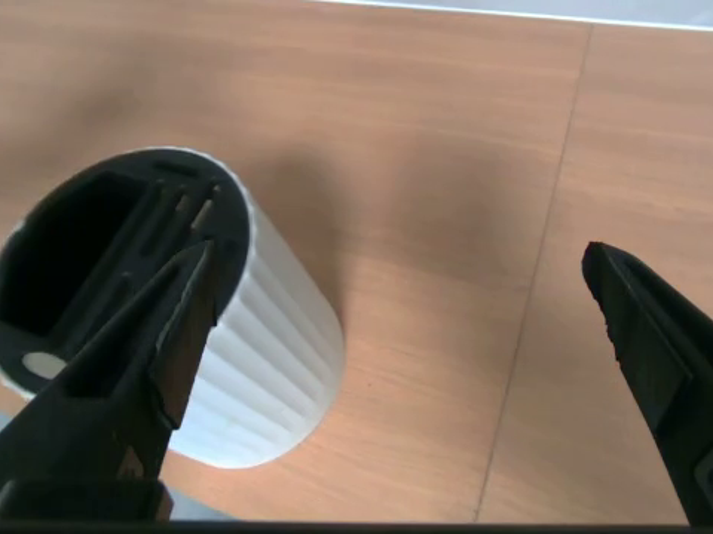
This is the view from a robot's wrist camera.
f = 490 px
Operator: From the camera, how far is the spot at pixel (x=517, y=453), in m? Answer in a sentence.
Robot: In this image, the depth of the spot at pixel (x=517, y=453) is roughly 0.382 metres.
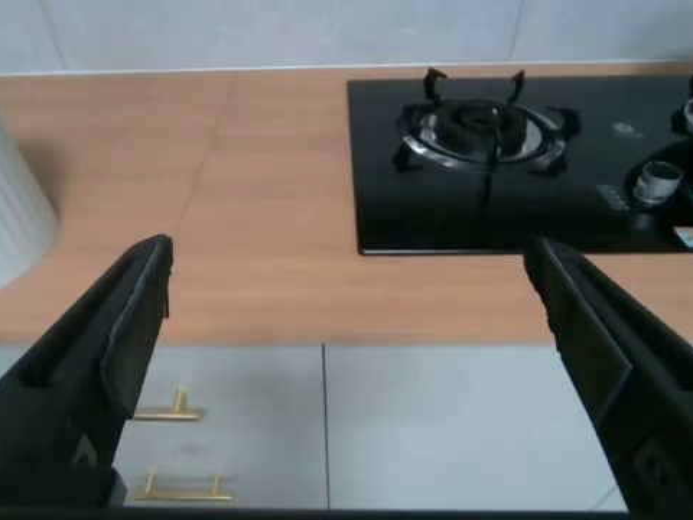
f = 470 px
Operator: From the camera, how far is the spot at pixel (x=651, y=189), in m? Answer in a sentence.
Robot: In this image, the depth of the spot at pixel (x=651, y=189) is roughly 0.583 metres.
